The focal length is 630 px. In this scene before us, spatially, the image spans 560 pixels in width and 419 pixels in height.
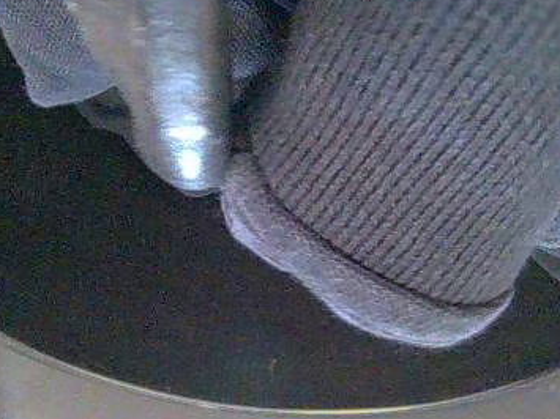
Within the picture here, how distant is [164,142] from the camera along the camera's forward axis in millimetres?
76

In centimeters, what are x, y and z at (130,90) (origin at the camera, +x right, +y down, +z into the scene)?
(-1.7, -1.4, 7.1)

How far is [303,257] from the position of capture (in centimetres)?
7.1

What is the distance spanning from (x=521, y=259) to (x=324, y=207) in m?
0.023

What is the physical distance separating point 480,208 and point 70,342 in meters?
0.291

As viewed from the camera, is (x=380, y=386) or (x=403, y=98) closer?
(x=403, y=98)

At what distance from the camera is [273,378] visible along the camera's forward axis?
0.340m

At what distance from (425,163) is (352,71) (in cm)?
1.2

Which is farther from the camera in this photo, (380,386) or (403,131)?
(380,386)

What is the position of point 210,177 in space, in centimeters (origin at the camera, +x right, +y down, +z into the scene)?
(-0.9, -0.4, 8.1)

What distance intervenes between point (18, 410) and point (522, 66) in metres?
0.429

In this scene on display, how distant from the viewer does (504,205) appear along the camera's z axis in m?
0.064

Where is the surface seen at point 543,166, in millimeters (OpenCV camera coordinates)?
(26, -4, 63)

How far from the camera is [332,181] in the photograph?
0.221ft

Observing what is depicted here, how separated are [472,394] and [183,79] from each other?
0.253 m

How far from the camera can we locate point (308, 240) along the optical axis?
70 mm

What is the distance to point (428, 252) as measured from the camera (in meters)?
0.067

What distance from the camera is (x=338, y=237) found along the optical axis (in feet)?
0.228

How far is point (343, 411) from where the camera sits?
0.324 metres
